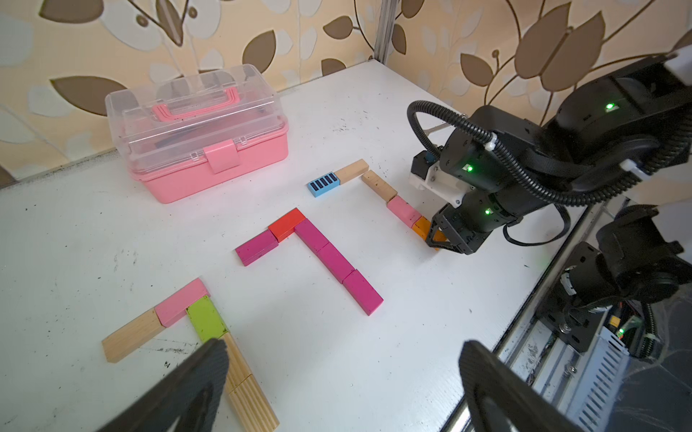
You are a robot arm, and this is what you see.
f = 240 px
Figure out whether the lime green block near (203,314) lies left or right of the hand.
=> left
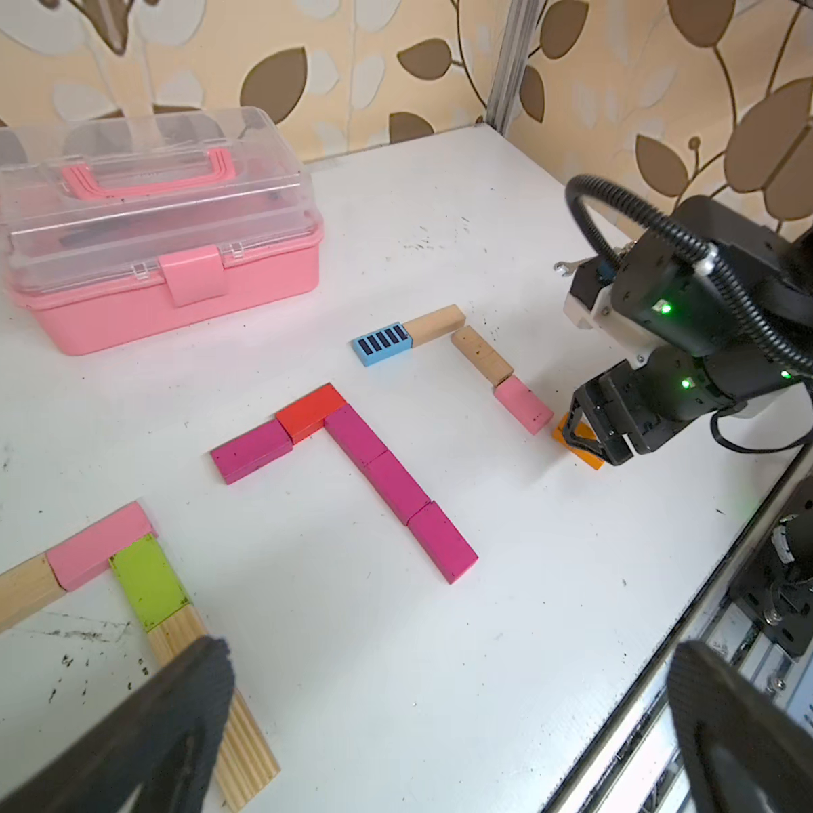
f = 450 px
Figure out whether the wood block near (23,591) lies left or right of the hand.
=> left
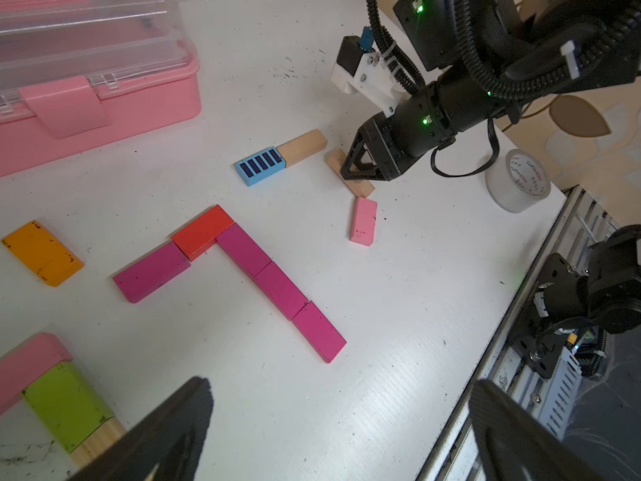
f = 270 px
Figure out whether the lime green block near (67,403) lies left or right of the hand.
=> left
